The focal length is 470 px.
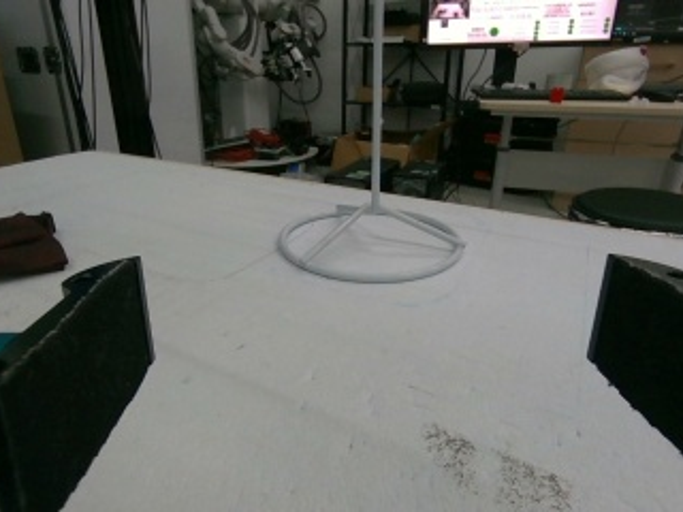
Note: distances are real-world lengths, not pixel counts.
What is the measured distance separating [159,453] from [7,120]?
7.049ft

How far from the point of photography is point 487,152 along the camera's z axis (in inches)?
110.67

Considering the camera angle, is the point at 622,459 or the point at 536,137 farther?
the point at 536,137

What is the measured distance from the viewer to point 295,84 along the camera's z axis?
11.896 feet

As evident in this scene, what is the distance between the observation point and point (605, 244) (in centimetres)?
35.8

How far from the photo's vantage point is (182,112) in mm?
2641

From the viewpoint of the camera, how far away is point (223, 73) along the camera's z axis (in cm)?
302.9

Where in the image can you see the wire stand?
(372, 246)

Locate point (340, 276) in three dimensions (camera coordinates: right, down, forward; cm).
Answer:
(-0.1, 1.3, 29.8)

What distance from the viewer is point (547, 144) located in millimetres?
2207

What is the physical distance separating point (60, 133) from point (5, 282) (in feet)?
7.334

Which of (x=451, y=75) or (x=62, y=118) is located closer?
(x=62, y=118)

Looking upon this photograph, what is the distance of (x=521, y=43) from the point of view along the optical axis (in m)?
1.571

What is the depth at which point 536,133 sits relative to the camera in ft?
7.314

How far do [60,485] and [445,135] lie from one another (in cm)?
301.2

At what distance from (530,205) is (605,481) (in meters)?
2.529

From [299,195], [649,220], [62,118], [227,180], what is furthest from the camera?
[62,118]

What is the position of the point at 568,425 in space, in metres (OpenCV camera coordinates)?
(0.090, 0.067, 0.187)
